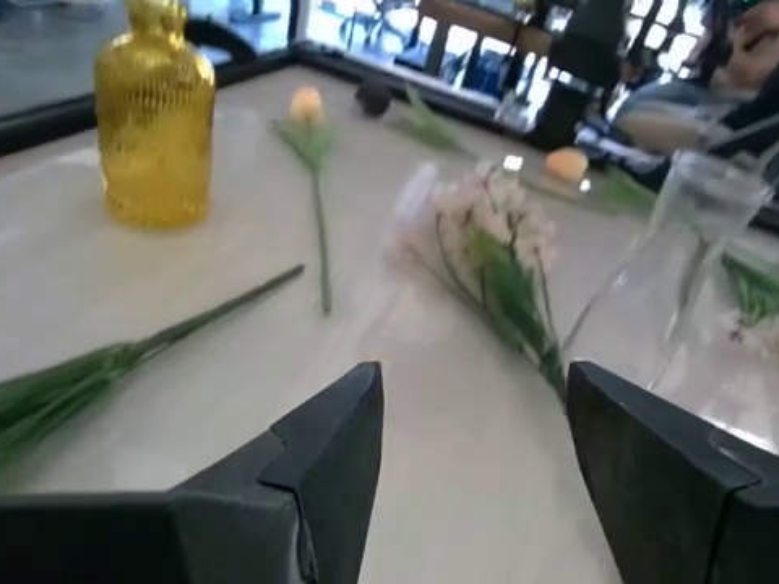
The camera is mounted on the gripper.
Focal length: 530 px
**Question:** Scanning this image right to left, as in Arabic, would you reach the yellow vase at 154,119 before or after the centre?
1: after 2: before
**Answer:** 1

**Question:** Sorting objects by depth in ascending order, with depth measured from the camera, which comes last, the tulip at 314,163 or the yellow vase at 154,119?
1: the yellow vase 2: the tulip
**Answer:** 2

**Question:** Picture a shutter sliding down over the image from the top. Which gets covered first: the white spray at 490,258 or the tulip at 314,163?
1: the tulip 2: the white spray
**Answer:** 1

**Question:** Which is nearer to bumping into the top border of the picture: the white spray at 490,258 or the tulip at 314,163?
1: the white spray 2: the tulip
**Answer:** 2

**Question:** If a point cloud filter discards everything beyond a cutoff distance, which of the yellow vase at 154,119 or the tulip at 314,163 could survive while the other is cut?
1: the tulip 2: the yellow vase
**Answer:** 2

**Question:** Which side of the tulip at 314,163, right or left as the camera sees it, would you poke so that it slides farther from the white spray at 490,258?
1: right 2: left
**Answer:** 1

